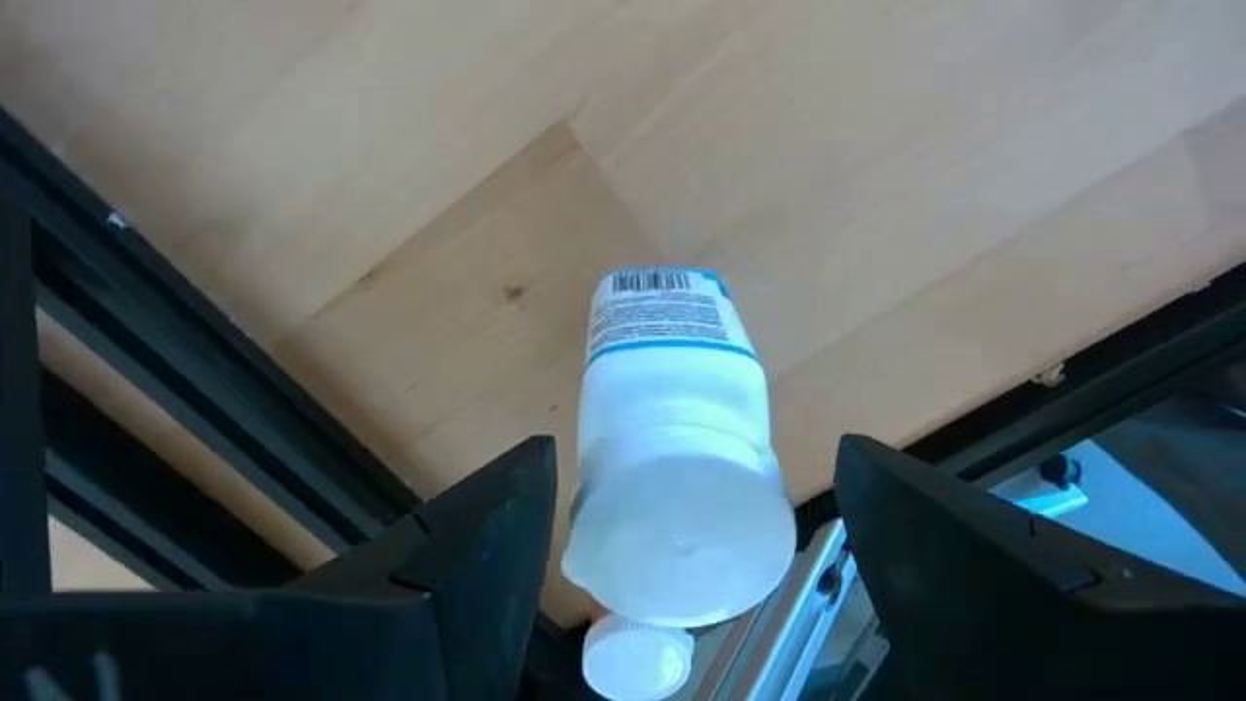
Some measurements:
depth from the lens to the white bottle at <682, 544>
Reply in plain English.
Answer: The estimated depth of the white bottle at <682, 544> from the camera is 10.6 cm.
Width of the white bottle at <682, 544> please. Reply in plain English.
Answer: A grasp on the white bottle at <682, 544> requires a jaw opening of about 3.6 cm.
